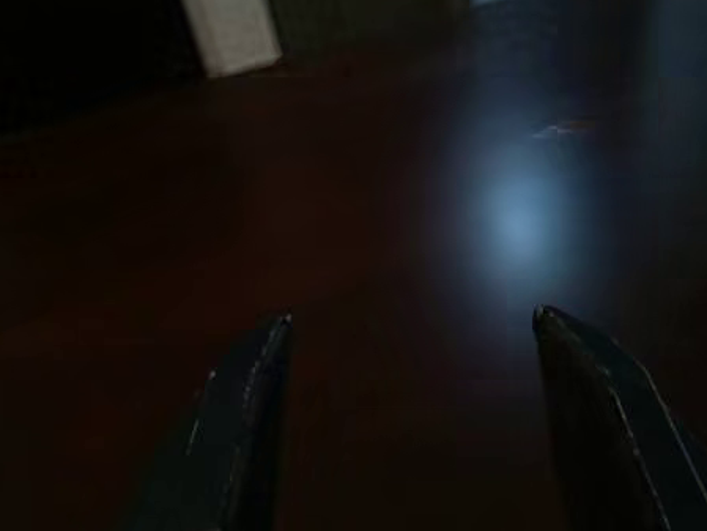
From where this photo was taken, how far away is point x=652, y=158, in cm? 34.0
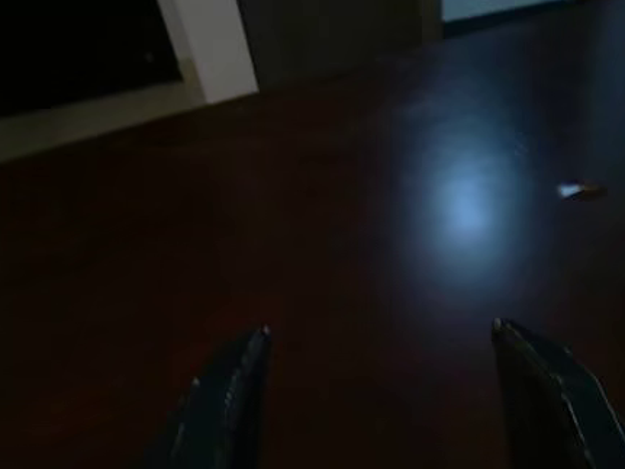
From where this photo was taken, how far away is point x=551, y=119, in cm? 41.3
